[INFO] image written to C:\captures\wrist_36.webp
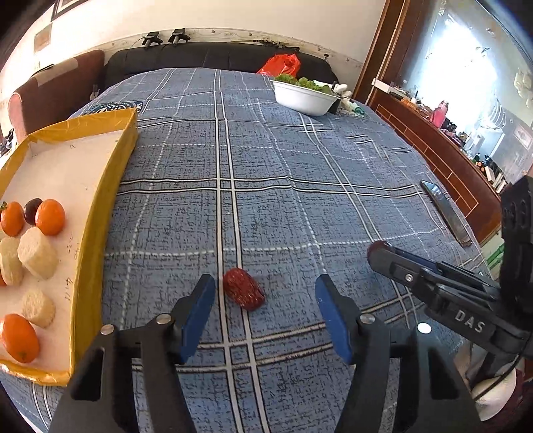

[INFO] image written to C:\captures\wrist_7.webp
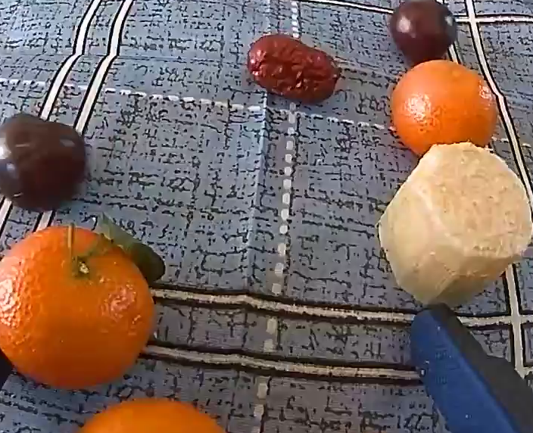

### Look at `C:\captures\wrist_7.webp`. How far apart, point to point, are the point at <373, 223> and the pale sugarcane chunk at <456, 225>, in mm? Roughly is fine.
about 34 millimetres

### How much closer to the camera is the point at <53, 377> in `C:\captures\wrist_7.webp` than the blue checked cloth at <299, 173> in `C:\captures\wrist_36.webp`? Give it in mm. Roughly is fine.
152 millimetres

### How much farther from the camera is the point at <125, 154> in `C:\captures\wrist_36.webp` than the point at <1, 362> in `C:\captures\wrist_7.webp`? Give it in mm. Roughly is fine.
84 millimetres

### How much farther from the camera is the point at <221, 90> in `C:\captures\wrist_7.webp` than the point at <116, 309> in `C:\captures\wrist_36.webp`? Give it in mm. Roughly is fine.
54 millimetres

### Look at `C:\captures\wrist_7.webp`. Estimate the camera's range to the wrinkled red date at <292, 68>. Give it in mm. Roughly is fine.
about 146 millimetres

